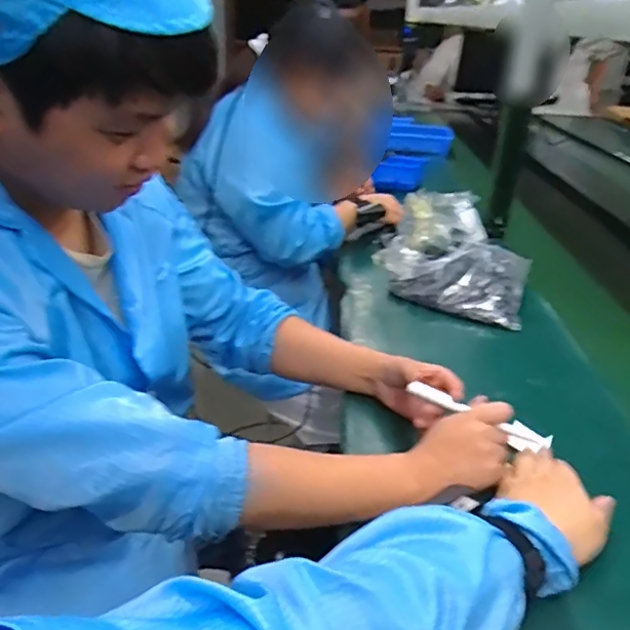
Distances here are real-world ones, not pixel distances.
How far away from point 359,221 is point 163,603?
911 millimetres

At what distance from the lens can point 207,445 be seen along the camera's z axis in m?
0.499

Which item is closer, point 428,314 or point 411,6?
point 428,314

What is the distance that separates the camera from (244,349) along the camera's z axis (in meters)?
0.771

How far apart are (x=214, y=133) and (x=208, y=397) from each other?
0.545 meters

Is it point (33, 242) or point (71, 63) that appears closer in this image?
point (71, 63)

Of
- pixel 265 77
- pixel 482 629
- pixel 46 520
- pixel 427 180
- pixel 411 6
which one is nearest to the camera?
pixel 482 629

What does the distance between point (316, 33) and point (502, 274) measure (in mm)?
697

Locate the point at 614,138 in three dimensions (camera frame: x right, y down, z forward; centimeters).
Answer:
(122.2, -72.3, 235.1)

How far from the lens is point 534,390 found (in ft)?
2.589

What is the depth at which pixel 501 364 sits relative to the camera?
83.3 centimetres

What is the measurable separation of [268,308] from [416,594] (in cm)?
47.1

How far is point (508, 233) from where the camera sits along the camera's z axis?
3.859 feet

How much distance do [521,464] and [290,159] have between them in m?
0.833

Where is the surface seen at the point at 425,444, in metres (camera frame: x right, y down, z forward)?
(0.112, 0.132, 0.585)

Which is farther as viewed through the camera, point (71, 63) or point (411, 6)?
point (411, 6)

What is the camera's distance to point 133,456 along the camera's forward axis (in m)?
0.484

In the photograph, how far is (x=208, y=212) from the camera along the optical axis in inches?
44.84

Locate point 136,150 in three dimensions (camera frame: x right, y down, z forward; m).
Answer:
(-0.148, -0.137, 0.477)

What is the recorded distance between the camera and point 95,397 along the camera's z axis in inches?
19.21

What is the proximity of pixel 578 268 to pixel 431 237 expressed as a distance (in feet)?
1.397

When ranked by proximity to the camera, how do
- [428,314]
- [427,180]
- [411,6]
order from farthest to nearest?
[411,6] → [427,180] → [428,314]

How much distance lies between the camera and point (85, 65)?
0.354 meters
